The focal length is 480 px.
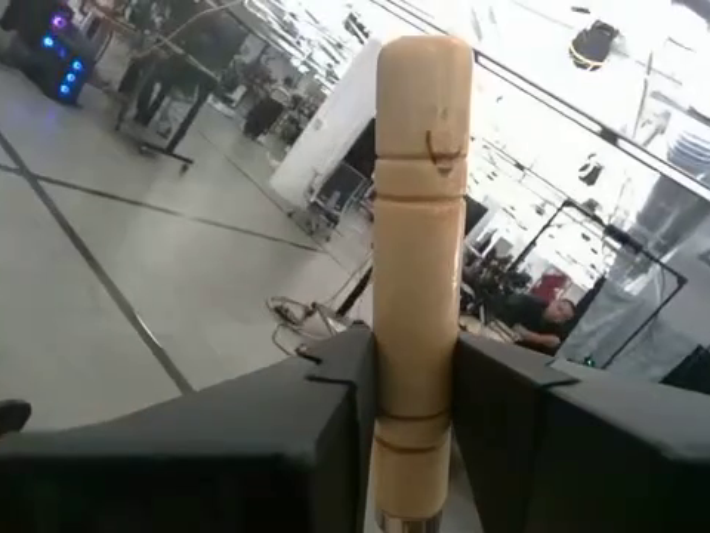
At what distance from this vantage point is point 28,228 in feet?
8.125

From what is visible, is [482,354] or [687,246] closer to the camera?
[482,354]

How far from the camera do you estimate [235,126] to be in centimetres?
460.0

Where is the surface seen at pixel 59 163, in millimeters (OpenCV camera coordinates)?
(-2011, -701, 3305)

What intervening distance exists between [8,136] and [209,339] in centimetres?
196.8

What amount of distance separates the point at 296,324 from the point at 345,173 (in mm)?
1704

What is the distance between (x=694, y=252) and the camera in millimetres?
3317

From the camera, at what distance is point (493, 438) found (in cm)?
7.7

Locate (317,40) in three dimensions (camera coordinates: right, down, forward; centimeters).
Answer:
(-34.3, -205.8, 438.6)

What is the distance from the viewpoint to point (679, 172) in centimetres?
333.2

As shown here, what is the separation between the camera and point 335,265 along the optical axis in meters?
4.635

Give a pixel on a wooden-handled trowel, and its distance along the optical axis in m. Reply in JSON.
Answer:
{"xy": [417, 222], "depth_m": 0.090}

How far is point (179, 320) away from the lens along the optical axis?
2.623 meters

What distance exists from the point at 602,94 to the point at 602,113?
13.5 cm

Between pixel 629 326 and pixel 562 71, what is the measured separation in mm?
1936

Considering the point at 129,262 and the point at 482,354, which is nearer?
the point at 482,354

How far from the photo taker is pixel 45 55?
12.994 feet

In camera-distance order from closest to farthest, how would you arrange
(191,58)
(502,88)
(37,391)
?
(37,391), (502,88), (191,58)
